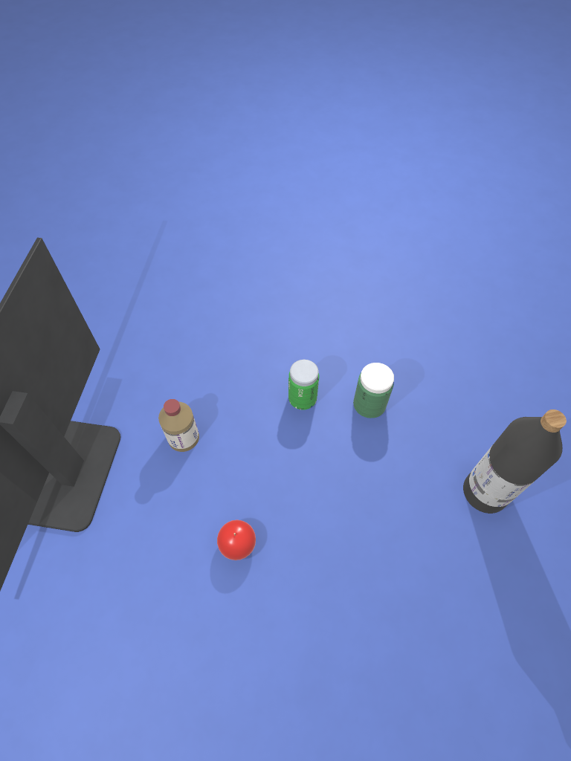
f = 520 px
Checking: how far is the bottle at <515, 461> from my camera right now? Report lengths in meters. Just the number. 0.824
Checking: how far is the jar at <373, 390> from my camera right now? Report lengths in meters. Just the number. 1.016
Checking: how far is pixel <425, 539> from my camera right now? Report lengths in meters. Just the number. 0.979
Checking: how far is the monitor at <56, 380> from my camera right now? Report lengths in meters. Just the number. 0.953
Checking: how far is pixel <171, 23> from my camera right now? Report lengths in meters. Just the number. 1.997
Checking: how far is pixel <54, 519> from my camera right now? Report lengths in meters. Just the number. 0.988
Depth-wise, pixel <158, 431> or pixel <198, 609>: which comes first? pixel <198, 609>
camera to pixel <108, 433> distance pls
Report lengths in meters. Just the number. 1.082
